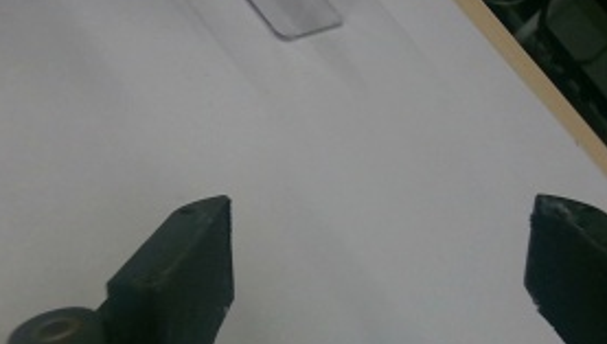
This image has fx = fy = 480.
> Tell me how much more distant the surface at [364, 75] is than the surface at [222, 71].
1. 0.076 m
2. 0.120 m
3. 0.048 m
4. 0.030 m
3. 0.048 m
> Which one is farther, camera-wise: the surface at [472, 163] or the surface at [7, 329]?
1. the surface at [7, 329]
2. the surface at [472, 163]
2. the surface at [472, 163]
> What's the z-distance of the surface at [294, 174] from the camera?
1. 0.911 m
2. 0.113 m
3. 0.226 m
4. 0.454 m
3. 0.226 m
